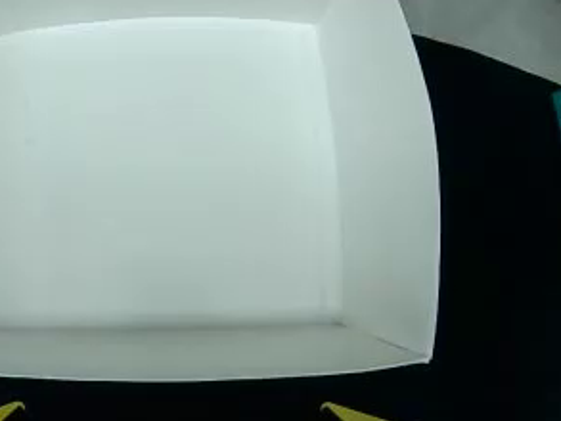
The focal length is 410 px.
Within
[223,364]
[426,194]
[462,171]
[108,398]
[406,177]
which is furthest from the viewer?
[462,171]

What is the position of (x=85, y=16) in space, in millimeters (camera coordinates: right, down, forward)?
(-174, -196, 328)

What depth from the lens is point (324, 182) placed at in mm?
378

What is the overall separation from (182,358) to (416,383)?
0.889ft

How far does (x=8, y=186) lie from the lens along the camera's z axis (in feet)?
0.99

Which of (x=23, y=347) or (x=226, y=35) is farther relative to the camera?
(x=226, y=35)

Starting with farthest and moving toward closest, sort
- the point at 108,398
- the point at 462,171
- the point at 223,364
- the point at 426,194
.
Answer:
the point at 462,171
the point at 108,398
the point at 426,194
the point at 223,364

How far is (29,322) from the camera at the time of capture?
0.29m

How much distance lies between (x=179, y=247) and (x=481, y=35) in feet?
1.52

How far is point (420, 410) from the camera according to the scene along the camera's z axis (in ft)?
1.26

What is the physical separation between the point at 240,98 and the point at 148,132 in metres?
0.09

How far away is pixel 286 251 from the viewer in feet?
1.18

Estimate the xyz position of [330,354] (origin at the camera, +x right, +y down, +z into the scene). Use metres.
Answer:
(0.035, 0.091, 0.249)

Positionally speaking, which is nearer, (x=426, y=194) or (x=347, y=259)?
(x=426, y=194)

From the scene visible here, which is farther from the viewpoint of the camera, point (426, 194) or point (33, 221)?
point (33, 221)

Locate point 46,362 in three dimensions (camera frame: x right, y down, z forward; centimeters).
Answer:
(-13.8, 9.1, 20.1)

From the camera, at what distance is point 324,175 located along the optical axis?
37.9cm

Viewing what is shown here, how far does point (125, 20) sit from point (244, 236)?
0.24 meters

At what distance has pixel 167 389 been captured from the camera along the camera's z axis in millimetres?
318

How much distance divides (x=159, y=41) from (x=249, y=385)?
33.3cm

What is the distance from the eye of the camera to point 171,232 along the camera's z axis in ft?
1.10

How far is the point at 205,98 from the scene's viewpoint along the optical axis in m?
0.36

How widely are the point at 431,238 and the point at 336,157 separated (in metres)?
0.16
